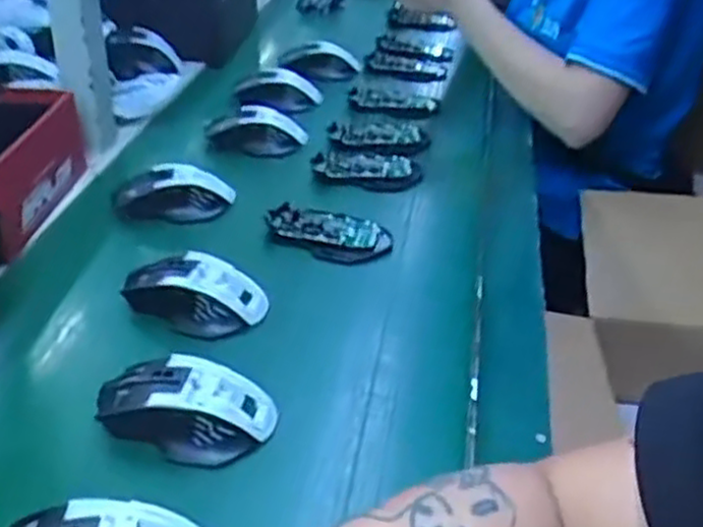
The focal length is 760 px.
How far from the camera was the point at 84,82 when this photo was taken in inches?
30.01

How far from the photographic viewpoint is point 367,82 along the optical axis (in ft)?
3.339

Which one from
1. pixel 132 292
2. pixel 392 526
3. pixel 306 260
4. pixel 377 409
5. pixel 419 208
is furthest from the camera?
pixel 419 208

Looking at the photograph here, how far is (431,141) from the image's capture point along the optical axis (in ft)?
2.944

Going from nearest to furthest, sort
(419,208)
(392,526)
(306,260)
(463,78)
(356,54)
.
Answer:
(392,526) → (306,260) → (419,208) → (463,78) → (356,54)

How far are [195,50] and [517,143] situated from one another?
543 mm

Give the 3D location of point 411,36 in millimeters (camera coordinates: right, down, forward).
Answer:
(92, -349, 1175)

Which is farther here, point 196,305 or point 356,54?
point 356,54

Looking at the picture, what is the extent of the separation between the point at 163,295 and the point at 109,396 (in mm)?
104

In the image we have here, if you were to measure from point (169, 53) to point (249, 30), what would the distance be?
0.632ft

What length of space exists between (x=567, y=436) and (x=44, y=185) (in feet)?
2.168

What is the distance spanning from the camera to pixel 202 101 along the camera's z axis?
105.3cm

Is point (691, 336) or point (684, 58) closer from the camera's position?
point (691, 336)

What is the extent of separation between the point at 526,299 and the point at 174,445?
1.194ft

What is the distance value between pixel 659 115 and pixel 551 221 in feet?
0.609

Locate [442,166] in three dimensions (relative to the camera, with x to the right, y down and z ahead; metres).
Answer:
(0.105, -0.113, 0.890)

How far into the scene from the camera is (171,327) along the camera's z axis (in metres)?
0.585

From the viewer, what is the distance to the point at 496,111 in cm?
91.2

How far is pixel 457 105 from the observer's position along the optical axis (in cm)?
91.8

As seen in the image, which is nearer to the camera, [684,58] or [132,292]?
[132,292]

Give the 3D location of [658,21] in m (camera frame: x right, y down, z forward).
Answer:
(0.341, -0.269, 0.859)

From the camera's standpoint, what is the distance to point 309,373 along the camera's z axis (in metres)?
0.570

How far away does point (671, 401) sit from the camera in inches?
12.52
